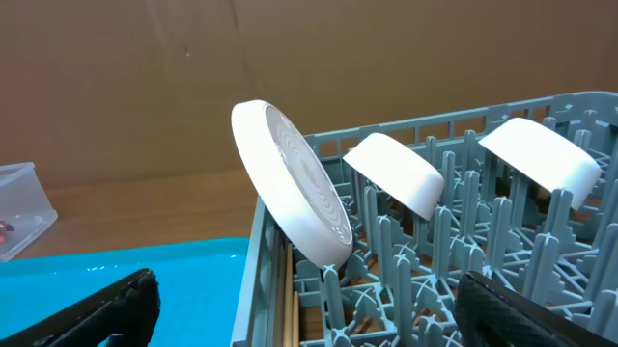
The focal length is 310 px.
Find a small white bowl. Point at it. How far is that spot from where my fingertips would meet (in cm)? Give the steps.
Where the fingertips would meet: at (305, 287), depth: about 9.5 cm
Small white bowl: at (380, 158), depth: about 31.5 cm
Forward = object depth - fingertip depth = 31.5 - 9.5 = 22.0 cm
Right of the fingertips: about 7.5 cm
Down from the fingertips: about -4.9 cm
Total distance = sqrt(forward^2 + right^2 + down^2) = sqrt(22.0^2 + 7.5^2 + (-4.9)^2) = 23.8 cm
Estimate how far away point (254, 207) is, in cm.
50.3
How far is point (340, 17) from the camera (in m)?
0.516
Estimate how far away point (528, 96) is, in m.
0.556
